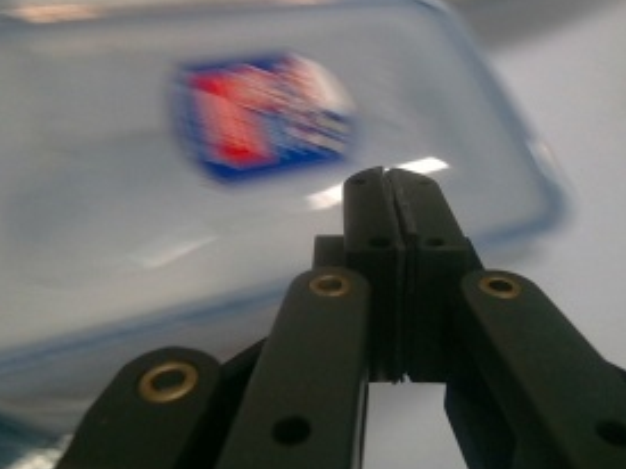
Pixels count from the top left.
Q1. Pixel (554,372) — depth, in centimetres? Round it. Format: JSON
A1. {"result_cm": 6}

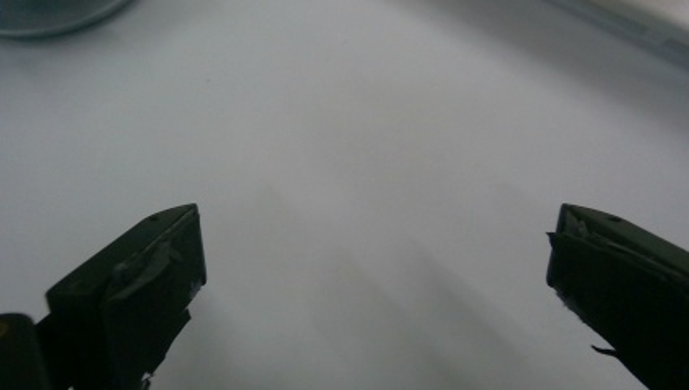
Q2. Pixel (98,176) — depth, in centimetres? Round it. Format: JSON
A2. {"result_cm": 16}

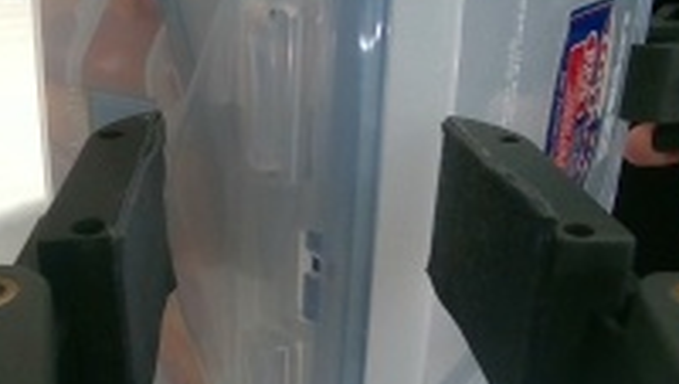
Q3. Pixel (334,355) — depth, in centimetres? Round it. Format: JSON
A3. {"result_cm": 13}

